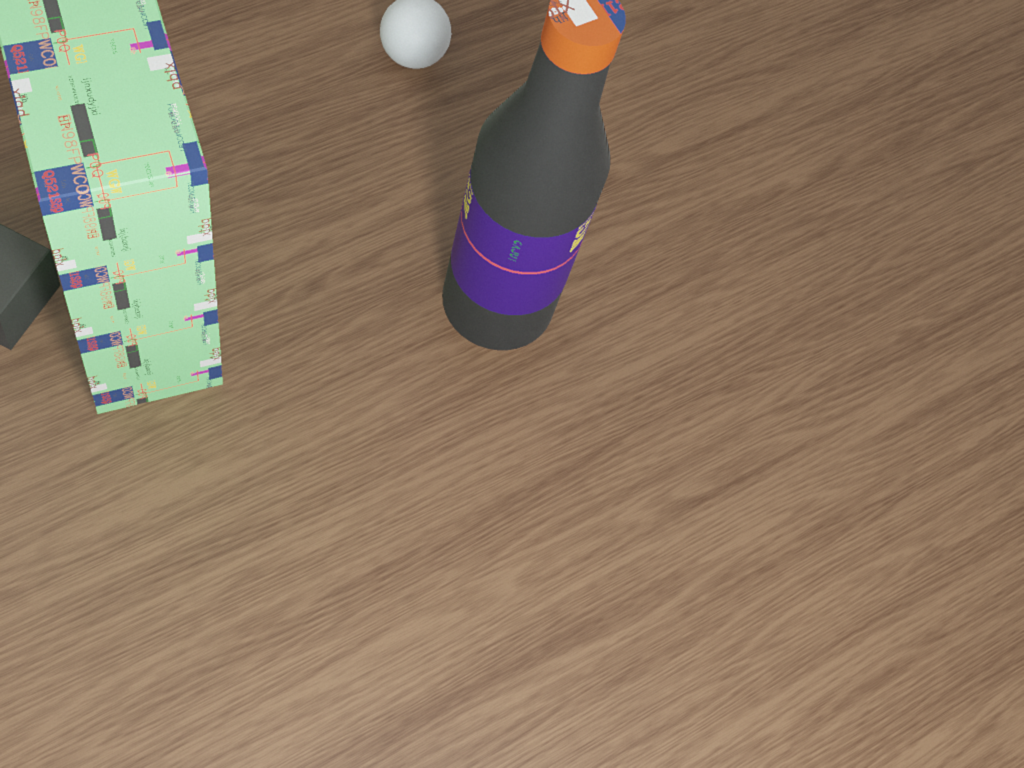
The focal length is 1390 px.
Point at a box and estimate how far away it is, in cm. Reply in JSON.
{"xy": [118, 192], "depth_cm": 51.4}
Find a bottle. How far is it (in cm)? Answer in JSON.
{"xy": [534, 183], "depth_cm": 59.2}
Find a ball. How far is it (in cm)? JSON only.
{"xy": [415, 32], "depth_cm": 75.9}
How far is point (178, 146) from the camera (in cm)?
52.1
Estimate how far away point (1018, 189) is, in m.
0.82
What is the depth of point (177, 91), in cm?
53.1
